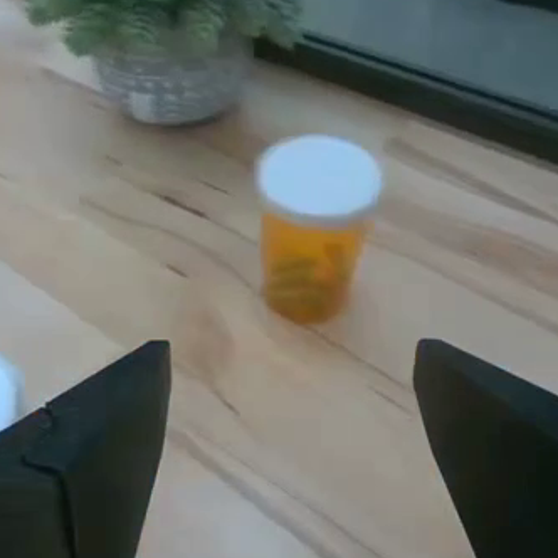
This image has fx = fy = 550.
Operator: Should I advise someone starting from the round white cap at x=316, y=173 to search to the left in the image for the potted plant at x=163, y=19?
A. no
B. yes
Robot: B
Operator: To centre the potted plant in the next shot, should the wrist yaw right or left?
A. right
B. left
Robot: B
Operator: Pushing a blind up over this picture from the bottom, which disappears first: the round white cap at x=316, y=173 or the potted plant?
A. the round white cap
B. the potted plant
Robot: A
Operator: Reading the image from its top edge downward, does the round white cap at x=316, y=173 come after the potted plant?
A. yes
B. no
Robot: A
